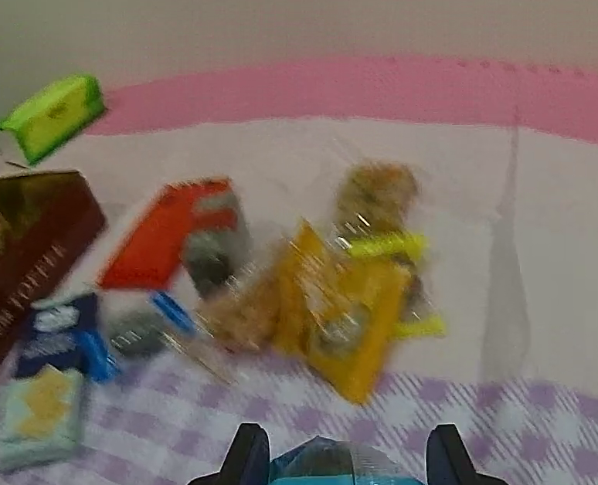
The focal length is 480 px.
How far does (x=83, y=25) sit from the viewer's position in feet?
1.95

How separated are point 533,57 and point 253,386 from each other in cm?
44.6

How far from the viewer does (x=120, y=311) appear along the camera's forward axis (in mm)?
283

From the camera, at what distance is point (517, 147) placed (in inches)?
13.25

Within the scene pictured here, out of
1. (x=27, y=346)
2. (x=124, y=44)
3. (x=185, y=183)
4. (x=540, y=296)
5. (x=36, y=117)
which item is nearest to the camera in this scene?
(x=540, y=296)

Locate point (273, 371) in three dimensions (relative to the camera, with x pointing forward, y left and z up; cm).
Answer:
(22.7, 1.3, -6.3)

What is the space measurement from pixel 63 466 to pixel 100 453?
0.081ft

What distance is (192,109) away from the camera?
1.669 feet

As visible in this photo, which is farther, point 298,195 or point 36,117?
point 36,117

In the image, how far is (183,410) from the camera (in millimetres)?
219

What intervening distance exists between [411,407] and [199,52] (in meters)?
0.54

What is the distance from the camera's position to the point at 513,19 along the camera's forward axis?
1.400 ft

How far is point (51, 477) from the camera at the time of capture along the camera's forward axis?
0.657 feet

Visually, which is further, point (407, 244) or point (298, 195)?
point (298, 195)

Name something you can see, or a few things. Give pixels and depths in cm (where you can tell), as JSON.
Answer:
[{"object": "nutty bar", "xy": [377, 189], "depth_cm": 28.4}, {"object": "red packet", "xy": [161, 244], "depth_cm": 31.0}, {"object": "yellow-ended clear wrapper", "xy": [389, 248]}, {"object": "orange packet", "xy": [350, 323], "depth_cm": 21.1}]

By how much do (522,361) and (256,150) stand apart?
0.28m

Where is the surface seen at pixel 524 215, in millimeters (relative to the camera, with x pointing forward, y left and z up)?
(278, -142, 21)

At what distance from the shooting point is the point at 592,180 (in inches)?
11.60
